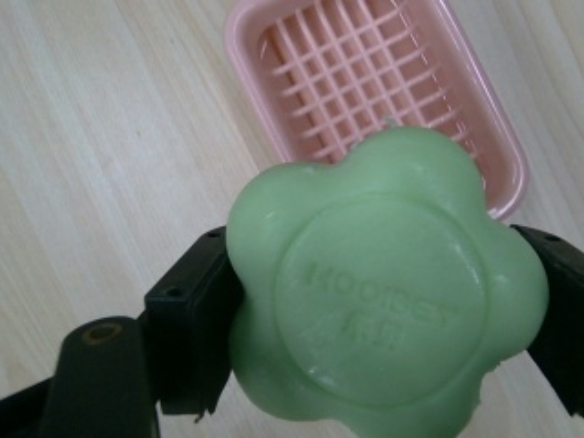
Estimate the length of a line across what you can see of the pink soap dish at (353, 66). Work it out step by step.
True size ~ 11.0 cm
Edge pixels: (227, 42), (507, 119)
Apparent size = sqrt((507 - 227)**2 + (119 - 42)**2) = 290 px
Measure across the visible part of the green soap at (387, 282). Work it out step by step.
True size ~ 5.2 cm
Edge pixels: (245, 287), (544, 278)
Apparent size = sqrt((544 - 245)**2 + (287 - 278)**2) = 299 px
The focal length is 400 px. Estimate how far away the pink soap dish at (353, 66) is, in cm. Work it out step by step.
Depth = focal length * true size / apparent size = 400 * 11.0 / 290 = 15.2 cm
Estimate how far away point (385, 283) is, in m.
0.063
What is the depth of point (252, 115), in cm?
18.4
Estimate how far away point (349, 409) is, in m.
0.067
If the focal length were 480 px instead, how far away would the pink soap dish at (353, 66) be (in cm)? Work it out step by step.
Depth = focal length * true size / apparent size = 480 * 11.0 / 290 = 18.2 cm
